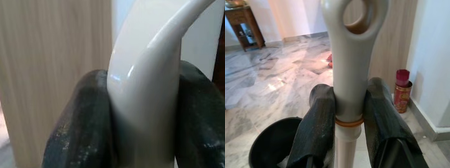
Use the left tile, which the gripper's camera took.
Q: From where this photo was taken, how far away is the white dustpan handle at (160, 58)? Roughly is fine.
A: Approximately 6 cm.
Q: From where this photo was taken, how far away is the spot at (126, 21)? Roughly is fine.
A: Approximately 7 cm.
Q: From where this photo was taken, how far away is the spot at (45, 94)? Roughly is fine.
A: Approximately 95 cm.
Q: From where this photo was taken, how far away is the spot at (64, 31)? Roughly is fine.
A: Approximately 86 cm.
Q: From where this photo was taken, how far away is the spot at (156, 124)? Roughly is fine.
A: Approximately 7 cm.
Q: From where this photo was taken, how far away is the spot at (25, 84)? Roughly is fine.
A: Approximately 92 cm.
